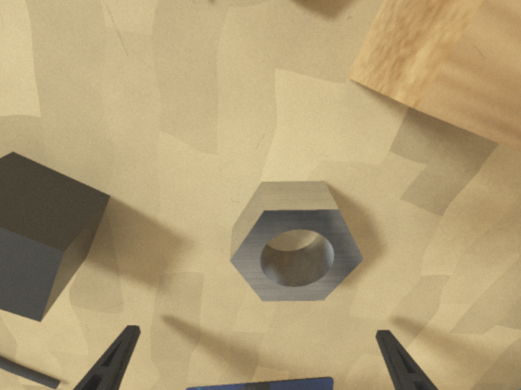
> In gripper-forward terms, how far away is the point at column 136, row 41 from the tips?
about 1.2 cm
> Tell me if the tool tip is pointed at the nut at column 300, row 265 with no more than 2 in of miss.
yes
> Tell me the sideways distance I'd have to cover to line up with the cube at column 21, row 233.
6.2 cm left
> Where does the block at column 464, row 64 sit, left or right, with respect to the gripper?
right
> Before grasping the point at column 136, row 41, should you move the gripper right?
no
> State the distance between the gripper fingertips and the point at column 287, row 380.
about 6.5 cm
